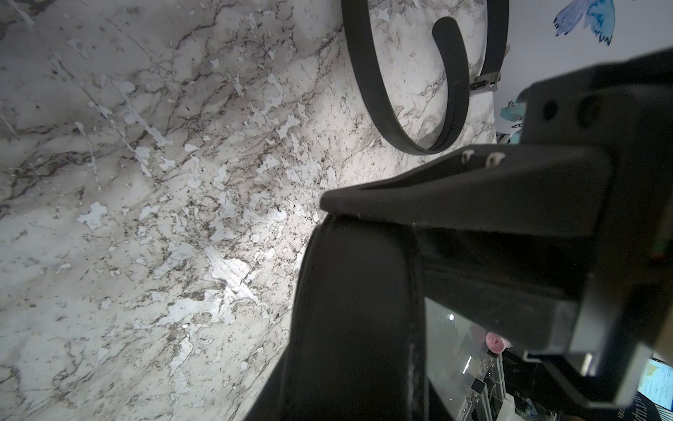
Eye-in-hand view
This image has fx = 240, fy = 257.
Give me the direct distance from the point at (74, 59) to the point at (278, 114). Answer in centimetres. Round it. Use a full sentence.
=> Between the point at (74, 59) and the point at (278, 114), the distance is 13 centimetres.
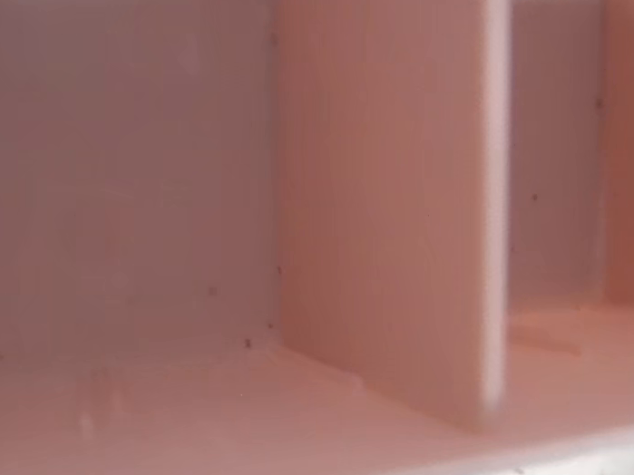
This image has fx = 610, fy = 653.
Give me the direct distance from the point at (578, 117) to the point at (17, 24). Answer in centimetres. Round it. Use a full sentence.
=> Between the point at (578, 117) and the point at (17, 24), the distance is 12 centimetres.
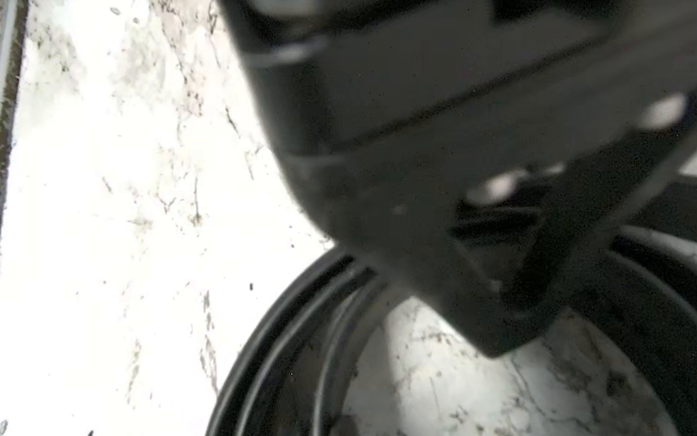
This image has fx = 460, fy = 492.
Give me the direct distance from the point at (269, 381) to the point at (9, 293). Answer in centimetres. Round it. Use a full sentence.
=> Between the point at (269, 381) and the point at (9, 293), the distance is 8 centimetres.
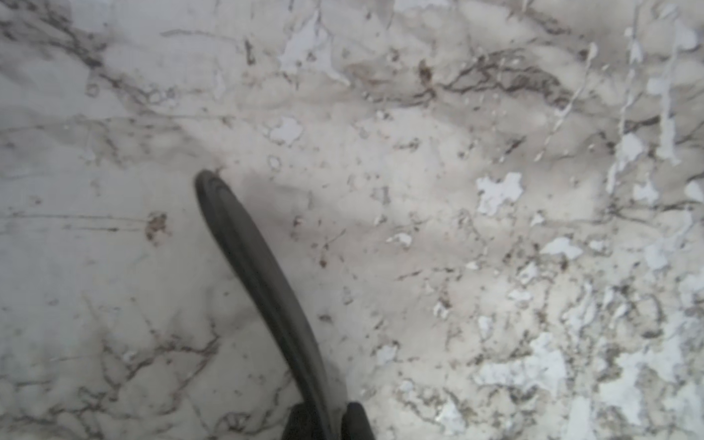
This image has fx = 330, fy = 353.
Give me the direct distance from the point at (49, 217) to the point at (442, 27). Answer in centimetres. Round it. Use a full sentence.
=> Between the point at (49, 217) and the point at (442, 27), the distance is 12 centimetres.
